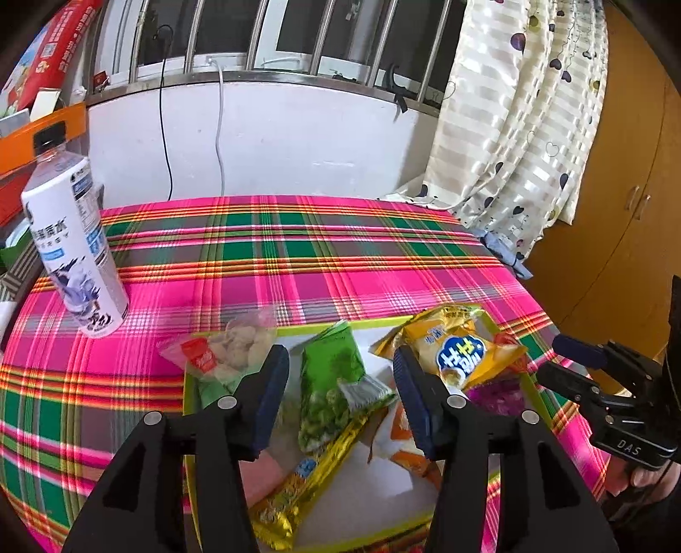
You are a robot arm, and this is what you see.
<question>how far away is point [276, 363] from the camera in this shot
Roughly is fine.</question>
<answer>Around 10 cm.</answer>
<question>how far away is point [139, 236] from the camera in this shot
Roughly is fine.</question>
<answer>Around 28 cm.</answer>
<question>how far away is point [489, 423] from the camera in this shot
Roughly is fine.</question>
<answer>Around 7 cm.</answer>
<question>how far away is point [382, 367] from the camera in this shot
Roughly is fine.</question>
<answer>Around 21 cm.</answer>
